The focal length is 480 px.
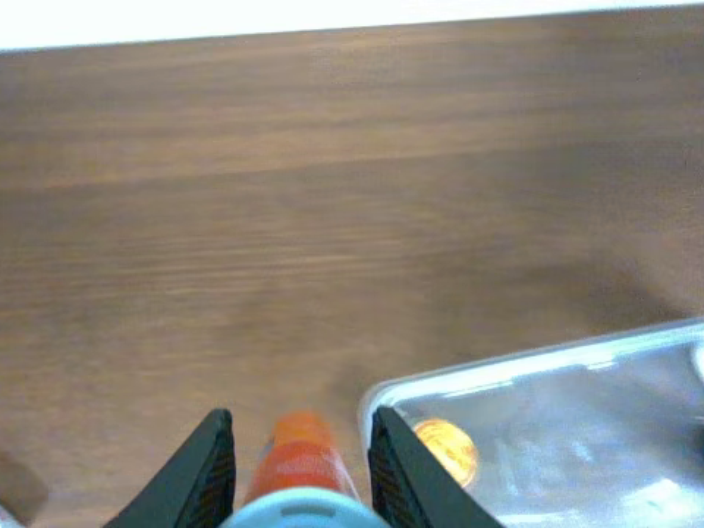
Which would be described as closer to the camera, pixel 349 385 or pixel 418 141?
pixel 349 385

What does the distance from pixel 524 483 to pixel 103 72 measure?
0.479 m

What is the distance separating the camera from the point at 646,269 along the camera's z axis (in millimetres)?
404

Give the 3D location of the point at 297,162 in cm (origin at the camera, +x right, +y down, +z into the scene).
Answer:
(-4.7, -8.6, 40.2)

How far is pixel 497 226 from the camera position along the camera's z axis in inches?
15.80

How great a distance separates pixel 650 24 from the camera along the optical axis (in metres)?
0.495

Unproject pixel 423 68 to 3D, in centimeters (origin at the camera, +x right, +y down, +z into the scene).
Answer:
(6.5, -18.2, 44.9)

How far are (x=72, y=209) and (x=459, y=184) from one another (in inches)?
12.62

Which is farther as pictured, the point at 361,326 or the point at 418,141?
the point at 418,141

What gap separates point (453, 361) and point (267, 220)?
18.0 centimetres

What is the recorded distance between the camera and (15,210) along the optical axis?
361mm

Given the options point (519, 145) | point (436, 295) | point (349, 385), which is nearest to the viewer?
point (349, 385)

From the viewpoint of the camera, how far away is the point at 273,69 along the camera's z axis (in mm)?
431

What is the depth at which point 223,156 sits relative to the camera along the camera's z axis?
1.301 feet

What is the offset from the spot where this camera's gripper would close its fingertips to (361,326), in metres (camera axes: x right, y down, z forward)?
(0.016, 0.013, 0.267)

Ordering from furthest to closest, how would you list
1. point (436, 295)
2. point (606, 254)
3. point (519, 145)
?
point (519, 145)
point (606, 254)
point (436, 295)

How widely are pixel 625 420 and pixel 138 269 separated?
0.379 meters

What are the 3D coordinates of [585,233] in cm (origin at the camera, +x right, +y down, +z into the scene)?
(19.1, -2.5, 40.8)

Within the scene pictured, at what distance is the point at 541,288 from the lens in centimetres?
38.8

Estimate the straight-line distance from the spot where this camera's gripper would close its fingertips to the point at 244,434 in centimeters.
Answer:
25.6

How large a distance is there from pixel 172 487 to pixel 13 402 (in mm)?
337

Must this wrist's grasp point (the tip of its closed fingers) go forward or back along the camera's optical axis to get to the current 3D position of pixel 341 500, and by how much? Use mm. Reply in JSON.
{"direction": "back", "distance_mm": 27}

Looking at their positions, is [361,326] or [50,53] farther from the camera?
[50,53]

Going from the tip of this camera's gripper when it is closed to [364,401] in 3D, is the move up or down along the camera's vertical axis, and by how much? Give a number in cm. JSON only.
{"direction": "down", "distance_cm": 6.5}

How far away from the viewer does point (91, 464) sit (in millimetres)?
308

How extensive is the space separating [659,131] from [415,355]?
309mm

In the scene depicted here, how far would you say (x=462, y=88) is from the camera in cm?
44.5
